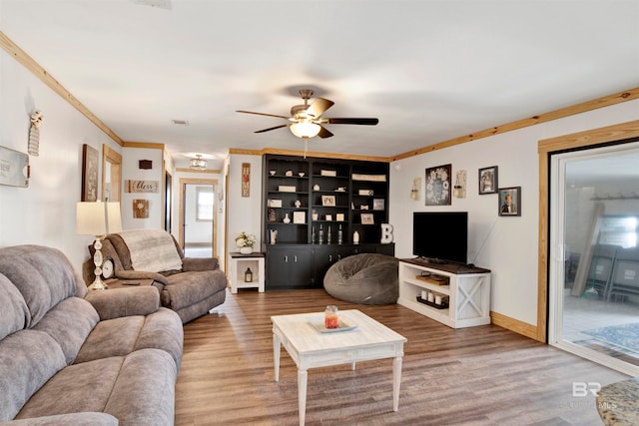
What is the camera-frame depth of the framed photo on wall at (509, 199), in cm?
412.9
